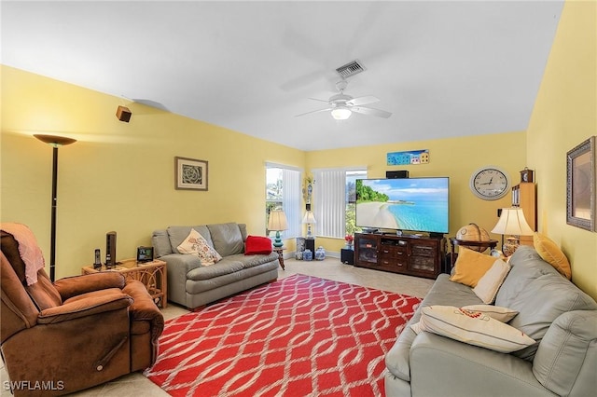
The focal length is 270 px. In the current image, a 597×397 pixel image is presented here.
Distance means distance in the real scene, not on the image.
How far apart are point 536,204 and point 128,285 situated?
4683mm

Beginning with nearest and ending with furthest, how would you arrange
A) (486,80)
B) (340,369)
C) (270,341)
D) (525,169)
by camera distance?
(340,369) → (270,341) → (486,80) → (525,169)

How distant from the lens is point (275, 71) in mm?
3084

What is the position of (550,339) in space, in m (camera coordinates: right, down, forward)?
(1.12, 0.63, 1.21)

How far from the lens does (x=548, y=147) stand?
8.96 ft

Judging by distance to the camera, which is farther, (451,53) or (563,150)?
(451,53)

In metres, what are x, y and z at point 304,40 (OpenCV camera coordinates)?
(0.06, -1.49, 2.56)

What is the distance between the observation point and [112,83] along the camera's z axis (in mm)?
3064

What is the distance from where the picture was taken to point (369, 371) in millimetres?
2082

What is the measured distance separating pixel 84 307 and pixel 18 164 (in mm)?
1849

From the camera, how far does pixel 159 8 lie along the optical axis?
2.15 m

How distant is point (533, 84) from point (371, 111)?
6.61ft

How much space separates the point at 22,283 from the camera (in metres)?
1.79

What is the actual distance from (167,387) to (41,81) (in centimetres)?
317

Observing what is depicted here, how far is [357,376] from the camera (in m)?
2.03

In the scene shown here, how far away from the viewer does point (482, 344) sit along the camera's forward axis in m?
1.34

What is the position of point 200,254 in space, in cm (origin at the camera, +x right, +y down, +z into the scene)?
(-130, 75, 359)

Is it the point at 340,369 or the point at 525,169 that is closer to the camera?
the point at 340,369

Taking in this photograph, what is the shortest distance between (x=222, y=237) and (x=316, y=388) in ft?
8.86

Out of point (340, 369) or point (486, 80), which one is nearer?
point (340, 369)

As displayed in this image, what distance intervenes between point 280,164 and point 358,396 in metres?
4.54

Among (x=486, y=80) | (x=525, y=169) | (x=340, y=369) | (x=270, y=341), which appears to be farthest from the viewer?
(x=525, y=169)

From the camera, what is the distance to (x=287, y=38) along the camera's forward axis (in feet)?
8.33
